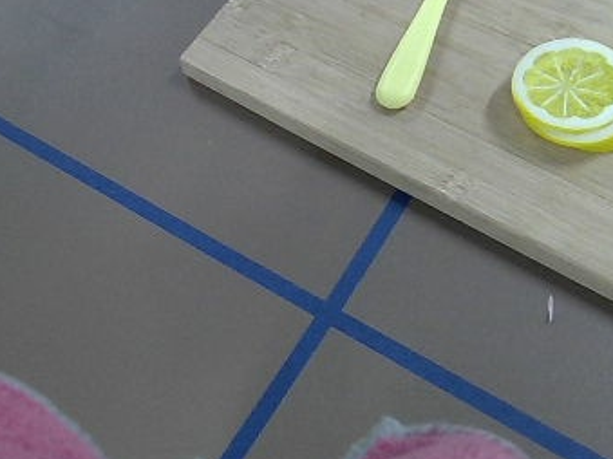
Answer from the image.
**Give me the depth of point (190, 31).
(A) 54 centimetres (B) 83 centimetres**
A

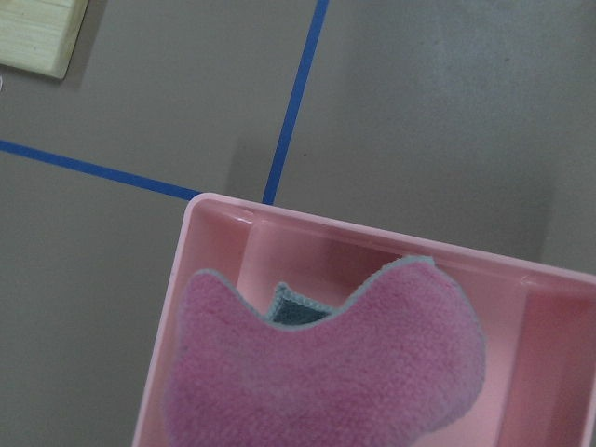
**Give me the depth of point (260, 298).
(A) 36 centimetres (B) 116 centimetres (C) 20 centimetres (D) 65 centimetres**
A

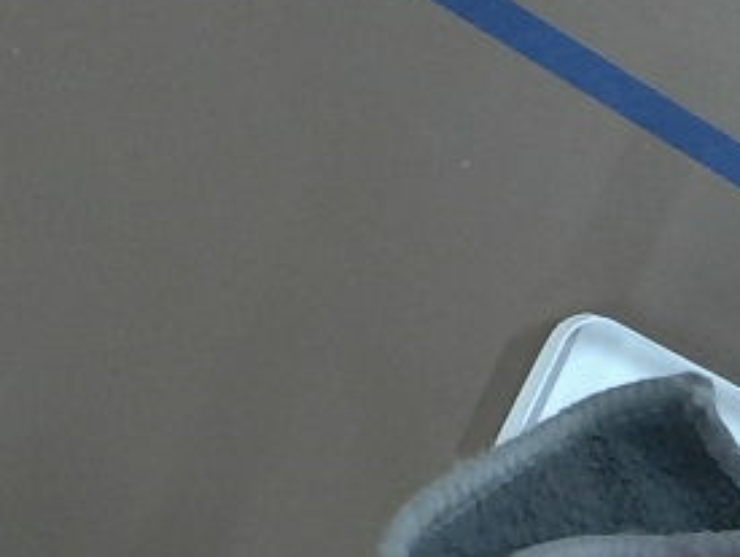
**Give me the depth of point (135, 259).
(A) 28 centimetres (B) 44 centimetres (C) 68 centimetres (D) 107 centimetres**
A

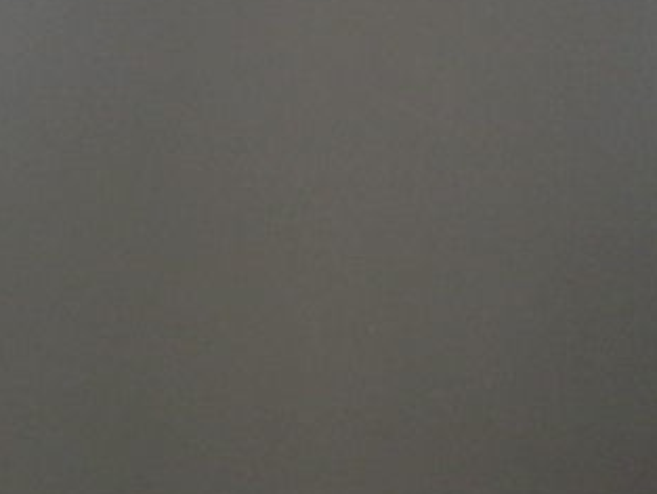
**Give me the depth of point (410, 383).
(A) 10 centimetres (B) 85 centimetres (C) 42 centimetres (D) 21 centimetres**
C

